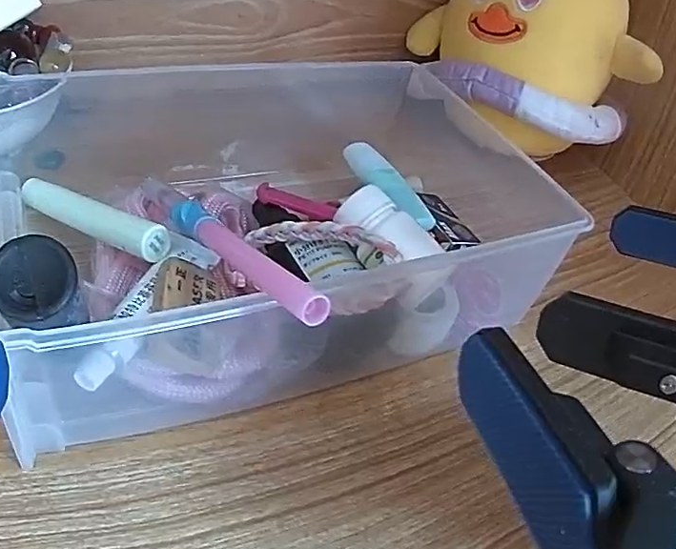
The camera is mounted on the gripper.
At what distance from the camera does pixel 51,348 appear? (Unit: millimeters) about 145 mm
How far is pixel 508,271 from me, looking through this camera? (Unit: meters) about 0.25 m
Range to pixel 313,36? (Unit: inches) about 17 in
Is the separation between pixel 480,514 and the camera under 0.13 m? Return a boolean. false
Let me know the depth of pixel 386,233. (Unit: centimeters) about 23 cm
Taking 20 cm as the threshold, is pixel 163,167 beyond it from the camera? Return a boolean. true
